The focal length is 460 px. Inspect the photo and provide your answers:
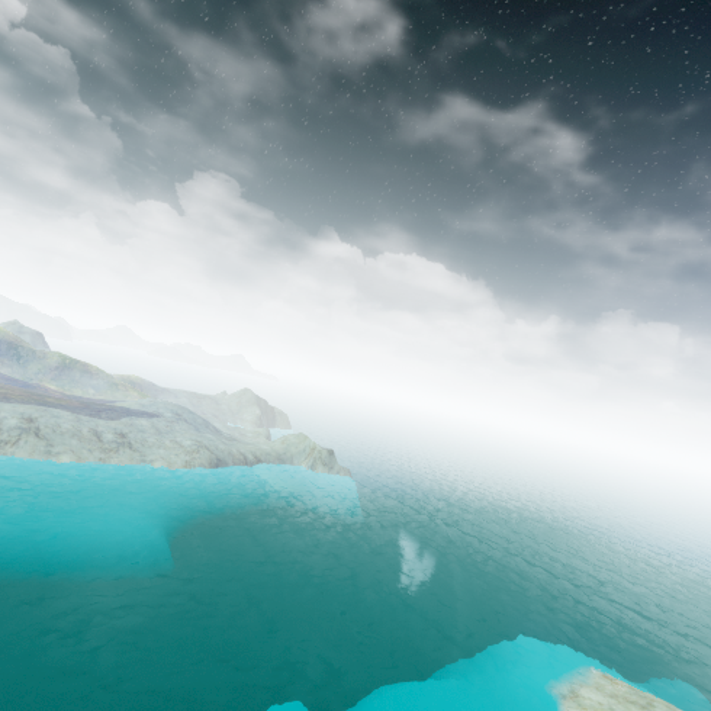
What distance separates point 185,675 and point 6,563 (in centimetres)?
1319

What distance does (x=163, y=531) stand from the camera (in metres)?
38.7

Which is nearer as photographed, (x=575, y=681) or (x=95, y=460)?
(x=575, y=681)

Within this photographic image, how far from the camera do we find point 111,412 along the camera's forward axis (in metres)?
52.3

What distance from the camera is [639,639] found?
175ft

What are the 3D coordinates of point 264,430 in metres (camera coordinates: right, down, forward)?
(-14.17, 12.04, 76.34)

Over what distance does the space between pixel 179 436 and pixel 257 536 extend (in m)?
14.1

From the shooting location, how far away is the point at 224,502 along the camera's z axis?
166 feet

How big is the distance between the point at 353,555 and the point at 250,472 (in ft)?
49.8

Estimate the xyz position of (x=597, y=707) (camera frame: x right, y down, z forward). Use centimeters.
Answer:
(1070, 1549, 2046)

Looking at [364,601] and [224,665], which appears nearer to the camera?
[224,665]

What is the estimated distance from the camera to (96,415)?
164 ft

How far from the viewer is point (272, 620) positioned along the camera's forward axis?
4184 centimetres

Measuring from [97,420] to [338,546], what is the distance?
2928 centimetres

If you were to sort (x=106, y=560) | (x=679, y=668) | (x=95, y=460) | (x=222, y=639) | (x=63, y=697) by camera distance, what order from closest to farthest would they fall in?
(x=63, y=697) < (x=106, y=560) < (x=222, y=639) < (x=95, y=460) < (x=679, y=668)

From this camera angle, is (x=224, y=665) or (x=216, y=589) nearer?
(x=224, y=665)

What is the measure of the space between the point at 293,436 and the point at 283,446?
8.88 feet

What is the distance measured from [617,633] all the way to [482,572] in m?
17.7

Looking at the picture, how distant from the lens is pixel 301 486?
2382 inches

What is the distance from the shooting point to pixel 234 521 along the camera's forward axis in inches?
2027

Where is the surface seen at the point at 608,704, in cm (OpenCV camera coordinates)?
(1143, 1567, 2082)

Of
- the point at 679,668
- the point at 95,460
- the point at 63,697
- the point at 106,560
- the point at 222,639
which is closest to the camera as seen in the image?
the point at 63,697

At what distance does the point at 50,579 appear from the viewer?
3122 centimetres
